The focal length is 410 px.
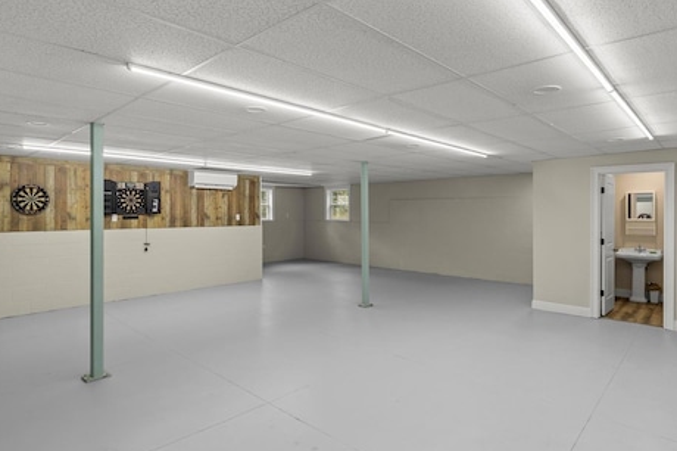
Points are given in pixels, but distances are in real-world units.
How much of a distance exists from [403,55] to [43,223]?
633cm

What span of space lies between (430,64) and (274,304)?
5106 millimetres

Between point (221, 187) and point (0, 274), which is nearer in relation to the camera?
point (0, 274)

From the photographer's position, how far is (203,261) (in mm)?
8121

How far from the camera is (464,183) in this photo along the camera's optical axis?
9.47m

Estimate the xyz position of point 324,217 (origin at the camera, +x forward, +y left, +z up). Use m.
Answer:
(12.51, 0.43, 0.26)

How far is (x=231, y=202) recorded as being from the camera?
340 inches

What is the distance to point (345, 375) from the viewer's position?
3.75 metres

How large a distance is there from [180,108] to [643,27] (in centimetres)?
297

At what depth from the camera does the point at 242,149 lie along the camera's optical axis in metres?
5.48

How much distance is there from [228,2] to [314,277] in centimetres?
807

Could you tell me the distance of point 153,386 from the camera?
349 centimetres

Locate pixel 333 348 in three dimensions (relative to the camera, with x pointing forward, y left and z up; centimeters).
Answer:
(448, 6, -132)

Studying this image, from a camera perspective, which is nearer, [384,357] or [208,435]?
[208,435]

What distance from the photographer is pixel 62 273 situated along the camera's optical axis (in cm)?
633

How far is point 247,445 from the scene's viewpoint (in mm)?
2608

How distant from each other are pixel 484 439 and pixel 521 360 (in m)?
1.71

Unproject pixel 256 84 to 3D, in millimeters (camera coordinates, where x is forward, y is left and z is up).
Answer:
(2642, 531, 913)

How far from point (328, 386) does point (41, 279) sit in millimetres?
5131

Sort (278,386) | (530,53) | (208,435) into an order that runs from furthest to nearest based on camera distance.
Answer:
(278,386), (208,435), (530,53)

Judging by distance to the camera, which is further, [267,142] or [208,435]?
[267,142]

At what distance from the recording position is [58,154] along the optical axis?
567 cm

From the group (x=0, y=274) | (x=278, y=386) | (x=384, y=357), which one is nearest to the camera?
(x=278, y=386)
